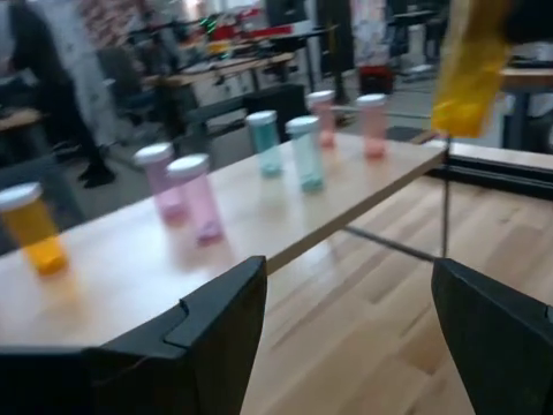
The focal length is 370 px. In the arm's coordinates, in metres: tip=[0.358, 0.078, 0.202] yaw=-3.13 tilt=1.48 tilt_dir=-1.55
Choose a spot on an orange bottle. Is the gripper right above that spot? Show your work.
Orange bottle: at (475, 53)
Going straight down, the gripper lands: below the image
Error right in the image ≈ 0.053 m
Error up in the image ≈ 0.054 m
Image right, in the arm's axes = (cos(yaw), sin(yaw)) = (cos(-3.13), sin(-3.13)) = (-1.000, -0.012)
Image up, in the arm's axes = (-sin(yaw), cos(yaw)) = (0.012, -1.000)
Move = error right × image right + error up × image up = 0.053 × (-1.000, -0.012) + 0.054 × (0.012, -1.000) = (-0.052, -0.055) m
Goal = tip + move = (0.358, 0.078) + (-0.052, -0.055) = (0.306, 0.023) m
Distance to move = √((-0.052)² + (-0.055)²) = 0.076 m
Lined up (within 0.02 m)? 0.076 ≥ 0.02, so no
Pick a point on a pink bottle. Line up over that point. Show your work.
Pink bottle: at (188, 167)
Going straight down, the gripper lands: below the image
Error right in the image ≈ -0.103 m
Error up in the image ≈ 0.152 m
Image right, in the arm's axes = (cos(yaw), sin(yaw)) = (cos(-3.13), sin(-3.13)) = (-1.000, -0.012)
Image up, in the arm's axes = (-sin(yaw), cos(yaw)) = (0.012, -1.000)
Move = error right × image right + error up × image up = -0.103 × (-1.000, -0.012) + 0.152 × (0.012, -1.000) = (0.105, -0.151) m
Goal = tip + move = (0.358, 0.078) + (0.105, -0.151) = (0.463, -0.073) m
Distance to move = √(0.105² + (-0.151)²) = 0.184 m
Lined up to begin with (within 0.02 m)? 0.184 ≥ 0.02, so no
